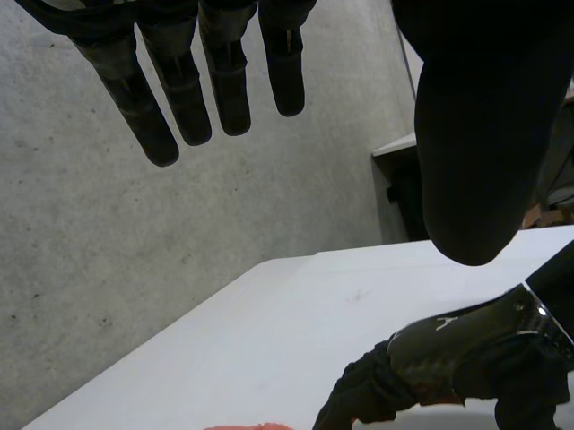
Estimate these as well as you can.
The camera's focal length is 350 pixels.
Q1. Find the depth of pixel (264, 68). Spell it out.
A1. One hundred twelve centimetres.

Q2. How far is pixel (238, 318) from where the picture was taken? Spell it out.
A2. Sixty-four centimetres.

Q3. what depth is pixel (206, 210) at
Spell it out.
A3. Eighty-five centimetres.

